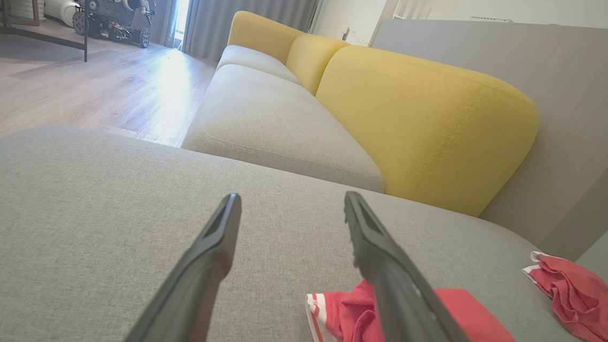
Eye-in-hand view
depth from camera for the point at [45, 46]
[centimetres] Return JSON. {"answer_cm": 171.4}
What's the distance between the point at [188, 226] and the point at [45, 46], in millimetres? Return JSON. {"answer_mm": 2438}
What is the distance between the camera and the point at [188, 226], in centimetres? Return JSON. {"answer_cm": 27.2}
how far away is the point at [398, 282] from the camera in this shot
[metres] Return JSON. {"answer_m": 0.068}
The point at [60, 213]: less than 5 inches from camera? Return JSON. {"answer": false}
